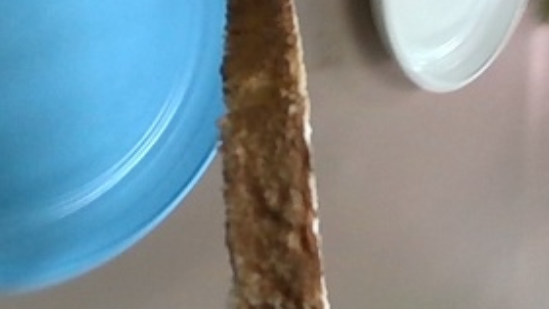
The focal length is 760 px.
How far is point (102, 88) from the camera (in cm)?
33.0
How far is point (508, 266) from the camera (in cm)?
77.3
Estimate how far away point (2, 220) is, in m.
0.301
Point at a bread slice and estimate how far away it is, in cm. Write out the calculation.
Location: (276, 308)
Edges: (230, 252), (320, 248)
Apparent size = sqrt((320 - 230)**2 + (252 - 248)**2) = 90 px
Physical size ~ 1.4 cm
Depth = focal length * physical size / apparent size = 760 * 1.4 / 90 = 11.8 cm
